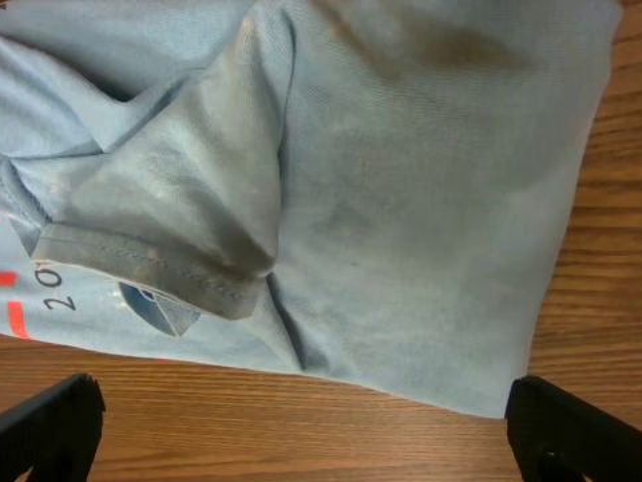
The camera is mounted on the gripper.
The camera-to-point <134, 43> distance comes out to 15.4 cm.
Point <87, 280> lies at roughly 19.8 cm from the camera.
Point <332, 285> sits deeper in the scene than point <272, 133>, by 3.1 cm.
